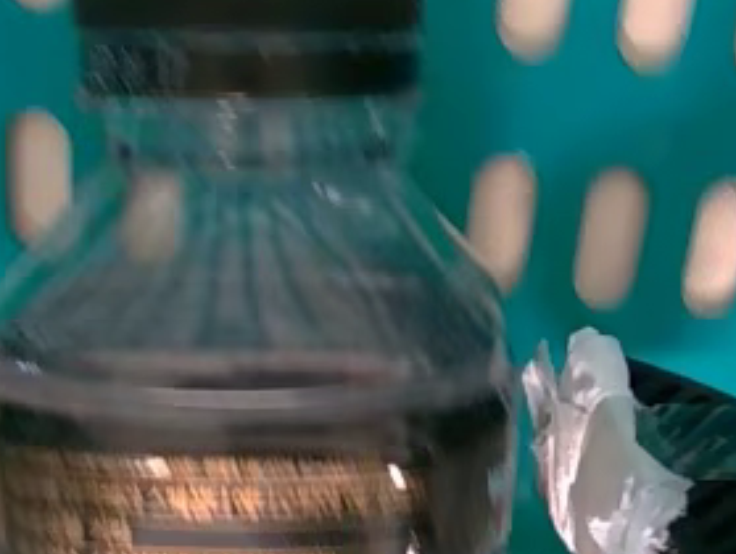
Report the depth value at the point at [201, 72].
=> 10.3 cm
The point at [652, 19] and the point at [214, 539]: which is further from the camera?
=> the point at [652, 19]
What's the distance from my viewpoint to the point at [328, 249]?
=> 10.7 cm
Let me know whether the point at [59, 159] is farther from the camera than 10 cm.
=> yes
Measure the point at [201, 72] to the point at [652, 19], straight line.
=> 8.2 cm
